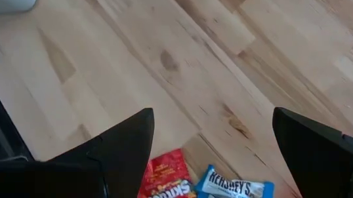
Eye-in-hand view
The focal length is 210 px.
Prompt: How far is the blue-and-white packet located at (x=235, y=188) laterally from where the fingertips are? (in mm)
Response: right 35 millimetres

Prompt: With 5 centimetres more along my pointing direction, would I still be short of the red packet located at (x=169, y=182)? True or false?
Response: true

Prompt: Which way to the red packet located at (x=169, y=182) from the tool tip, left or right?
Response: left

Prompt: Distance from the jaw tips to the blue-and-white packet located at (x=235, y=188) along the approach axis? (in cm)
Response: about 9.2 centimetres

